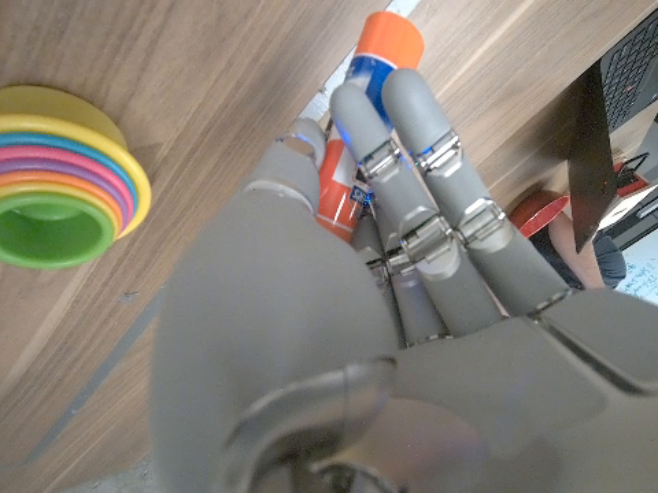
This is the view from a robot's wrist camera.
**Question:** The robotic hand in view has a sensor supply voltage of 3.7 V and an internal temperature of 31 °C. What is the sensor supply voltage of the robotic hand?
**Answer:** 3.7 V

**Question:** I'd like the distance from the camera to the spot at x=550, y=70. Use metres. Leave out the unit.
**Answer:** 0.349

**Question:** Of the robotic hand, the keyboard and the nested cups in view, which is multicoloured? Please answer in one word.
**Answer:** Cups

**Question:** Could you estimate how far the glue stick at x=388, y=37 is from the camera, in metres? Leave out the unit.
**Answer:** 0.126

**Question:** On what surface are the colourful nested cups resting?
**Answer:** The nested cups are resting on a wooden surface.

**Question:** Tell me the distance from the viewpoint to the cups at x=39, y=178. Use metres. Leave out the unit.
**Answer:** 0.151

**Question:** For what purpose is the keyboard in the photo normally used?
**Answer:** Typing text

